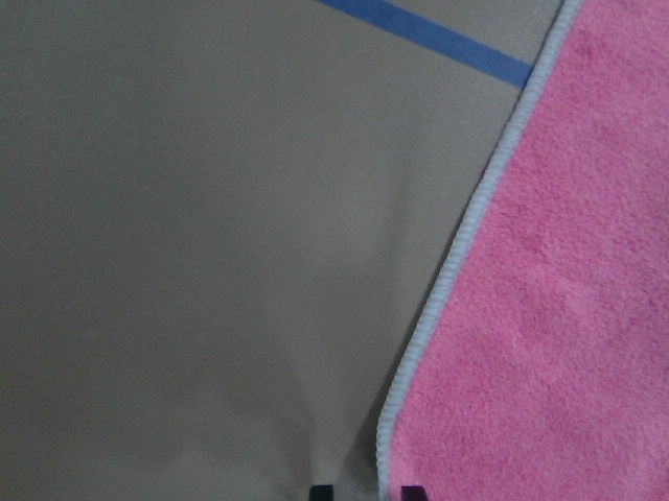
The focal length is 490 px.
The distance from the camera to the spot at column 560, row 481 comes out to 18.2 cm.
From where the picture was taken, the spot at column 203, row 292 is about 16.4 cm away.
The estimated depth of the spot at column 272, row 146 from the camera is 16.8 cm.
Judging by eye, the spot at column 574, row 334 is 18.4 cm from the camera.
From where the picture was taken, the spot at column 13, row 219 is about 15.5 cm away.
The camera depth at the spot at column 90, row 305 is 15.9 cm.
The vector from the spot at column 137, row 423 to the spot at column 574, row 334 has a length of 16.0 cm.
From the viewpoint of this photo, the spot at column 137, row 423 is 16.1 cm away.
